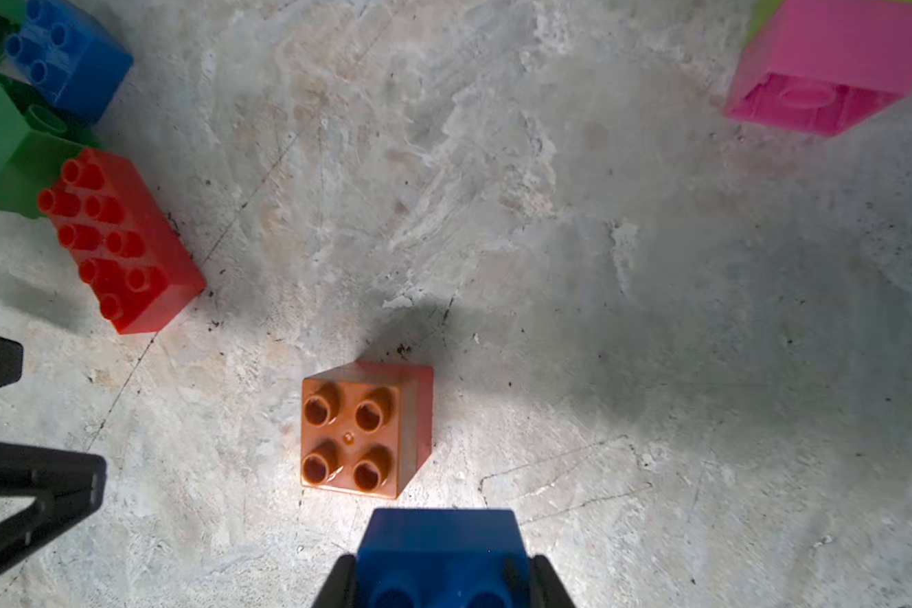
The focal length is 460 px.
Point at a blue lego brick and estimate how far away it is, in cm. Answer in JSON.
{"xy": [65, 51], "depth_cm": 17.9}
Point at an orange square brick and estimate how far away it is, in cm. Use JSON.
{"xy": [367, 403], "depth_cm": 13.4}
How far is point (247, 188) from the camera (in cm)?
18.3
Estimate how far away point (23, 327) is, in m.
0.208
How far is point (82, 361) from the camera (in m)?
0.201
